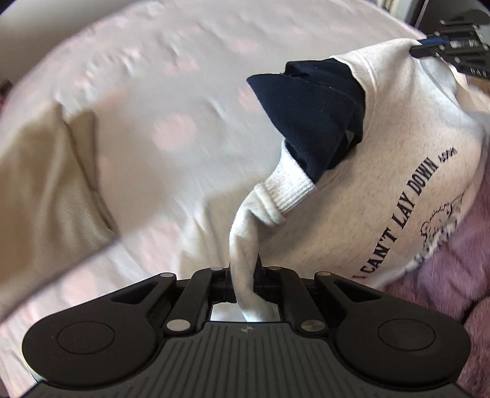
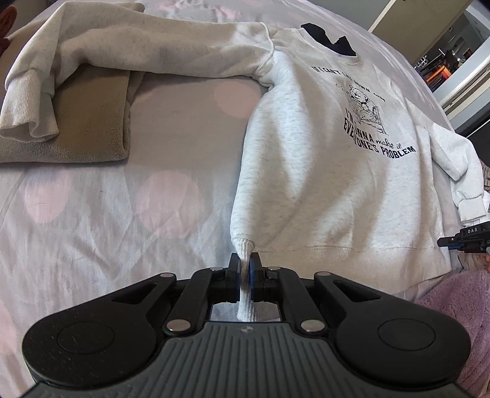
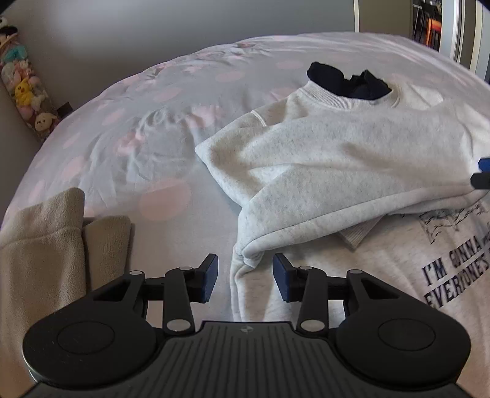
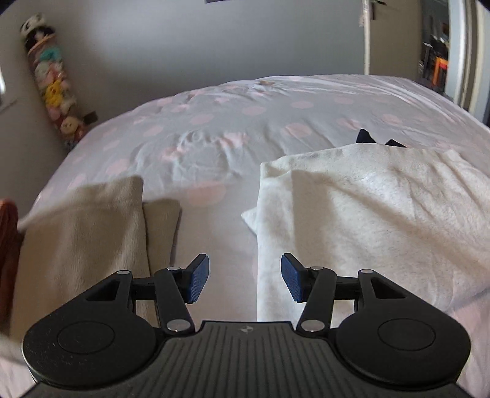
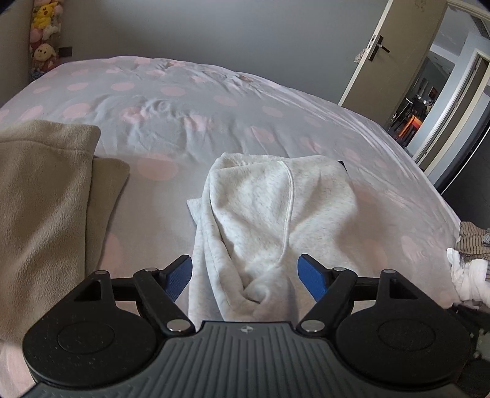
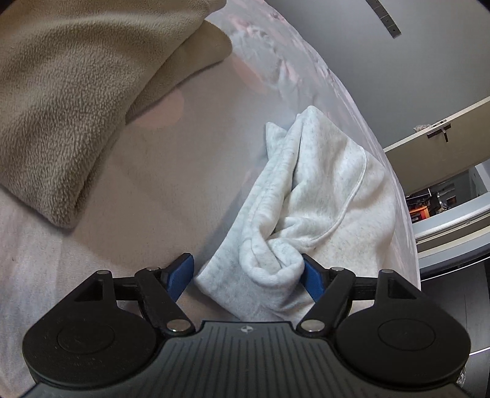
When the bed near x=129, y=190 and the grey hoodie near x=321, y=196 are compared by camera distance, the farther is the grey hoodie.
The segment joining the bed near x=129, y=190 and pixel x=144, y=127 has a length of 5.3 centimetres.
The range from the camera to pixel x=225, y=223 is 18.1 centimetres.
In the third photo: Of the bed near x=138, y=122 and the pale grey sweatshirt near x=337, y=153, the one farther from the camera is the bed.
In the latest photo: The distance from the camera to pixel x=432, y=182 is 176.9 centimetres.
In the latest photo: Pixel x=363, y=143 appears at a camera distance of 68.1 centimetres.
